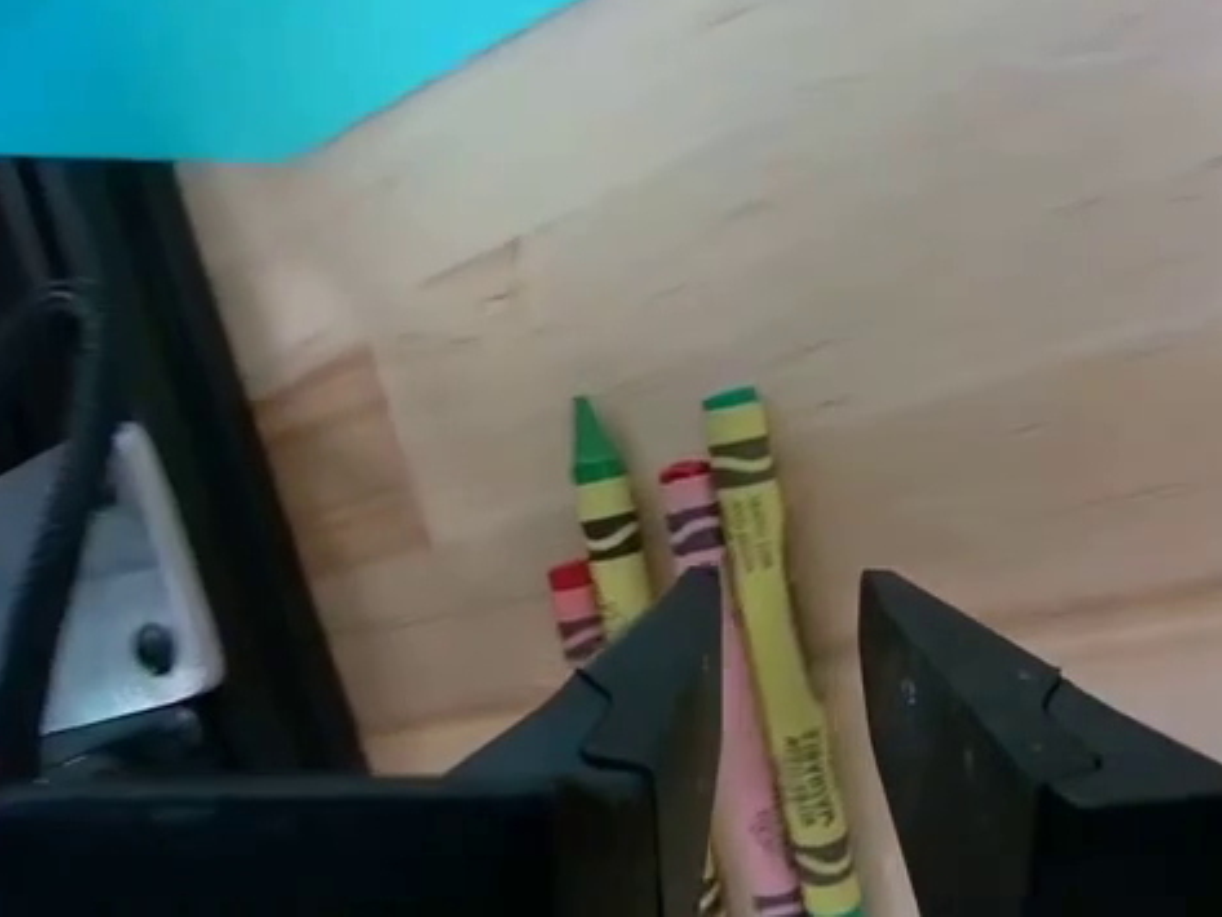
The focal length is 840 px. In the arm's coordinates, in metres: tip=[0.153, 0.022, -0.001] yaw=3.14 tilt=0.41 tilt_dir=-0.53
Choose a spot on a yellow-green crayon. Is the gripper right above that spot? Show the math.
Yellow-green crayon: at (758, 569)
Where the gripper would land: (823, 575)
Gap right in the image ≈ -0.009 m
Gap up in the image ≈ 0.001 m
Image right, in the arm's axes = (cos(yaw), sin(yaw)) = (cos(3.14), sin(3.14)) = (-1.000, 0.002)
Image up, in the arm's axes = (-sin(yaw), cos(yaw)) = (-0.002, -1.000)
Move = gap right × image right + gap up × image up = -0.009 × (-1.000, 0.002) + 0.001 × (-0.002, -1.000) = (0.009, -0.001) m
Target = tip + move = (0.153, 0.022) + (0.009, -0.001) = (0.162, 0.021) m
Length of the move = √(0.009² + (-0.001)²) = 0.009 m
Lined up (within 0.02 m)? 0.009 < 0.02, so yes
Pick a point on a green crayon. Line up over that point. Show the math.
Green crayon: at (595, 504)
Where the gripper would land: (823, 575)
Gap right in the image ≈ -0.036 m
Gap up in the image ≈ 0.009 m
Image right, in the arm's axes = (cos(yaw), sin(yaw)) = (cos(3.14), sin(3.14)) = (-1.000, 0.002)
Image up, in the arm's axes = (-sin(yaw), cos(yaw)) = (-0.002, -1.000)
Move = gap right × image right + gap up × image up = -0.036 × (-1.000, 0.002) + 0.009 × (-0.002, -1.000) = (0.036, -0.009) m
Target = tip + move = (0.153, 0.022) + (0.036, -0.009) = (0.189, 0.013) m
Length of the move = √(0.036² + (-0.009)²) = 0.037 m
Lined up before the move (within 0.02 m)? 0.037 ≥ 0.02, so no
